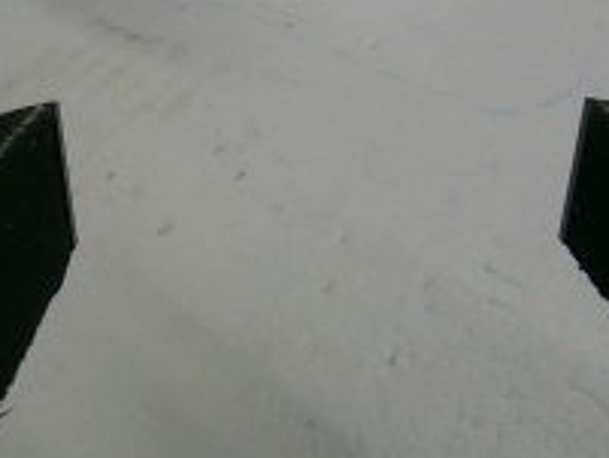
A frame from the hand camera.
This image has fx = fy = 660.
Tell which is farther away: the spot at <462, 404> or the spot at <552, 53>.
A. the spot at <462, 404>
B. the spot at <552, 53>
B.
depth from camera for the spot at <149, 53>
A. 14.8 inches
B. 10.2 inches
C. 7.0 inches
B.
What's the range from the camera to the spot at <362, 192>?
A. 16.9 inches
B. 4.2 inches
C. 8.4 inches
C.
